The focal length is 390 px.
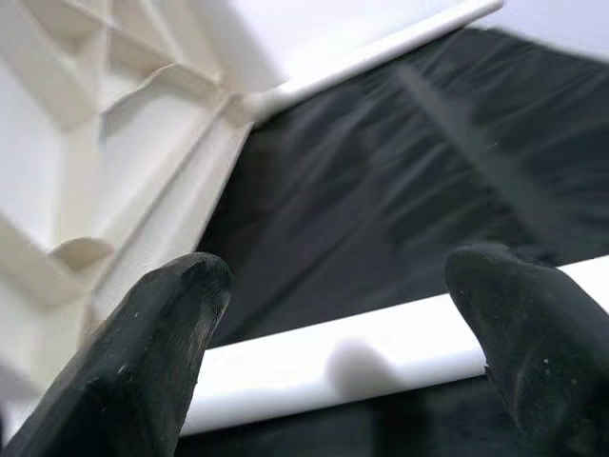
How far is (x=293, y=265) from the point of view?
29.1 centimetres

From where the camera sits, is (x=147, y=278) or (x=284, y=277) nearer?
(x=147, y=278)

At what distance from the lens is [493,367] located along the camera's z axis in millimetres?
81

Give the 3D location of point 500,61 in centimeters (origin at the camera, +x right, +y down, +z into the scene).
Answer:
(22.0, -18.3, 43.2)

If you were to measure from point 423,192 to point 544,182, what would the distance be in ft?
0.26

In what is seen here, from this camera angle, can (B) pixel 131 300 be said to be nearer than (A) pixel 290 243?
Yes

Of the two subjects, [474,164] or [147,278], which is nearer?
[147,278]

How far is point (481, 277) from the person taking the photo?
0.280 feet

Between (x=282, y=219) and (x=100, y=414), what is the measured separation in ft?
0.99

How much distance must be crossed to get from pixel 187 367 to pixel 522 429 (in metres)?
0.06

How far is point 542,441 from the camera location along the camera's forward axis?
66 mm

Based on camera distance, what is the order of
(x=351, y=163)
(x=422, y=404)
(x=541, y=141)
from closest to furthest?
(x=422, y=404), (x=541, y=141), (x=351, y=163)

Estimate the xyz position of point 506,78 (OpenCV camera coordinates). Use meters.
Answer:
(0.206, -0.148, 0.391)

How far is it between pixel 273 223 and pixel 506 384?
11.42 inches

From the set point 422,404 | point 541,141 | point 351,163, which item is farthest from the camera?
point 351,163

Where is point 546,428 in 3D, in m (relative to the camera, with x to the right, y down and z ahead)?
(0.041, 0.035, 0.065)

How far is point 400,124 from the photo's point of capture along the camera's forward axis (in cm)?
41.5

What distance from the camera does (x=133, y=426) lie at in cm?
6.0

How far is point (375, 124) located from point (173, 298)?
0.41 metres

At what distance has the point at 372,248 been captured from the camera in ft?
0.87

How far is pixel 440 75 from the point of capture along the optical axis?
1.560 feet

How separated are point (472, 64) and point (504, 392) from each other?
1.555ft

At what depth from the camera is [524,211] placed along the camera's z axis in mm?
227
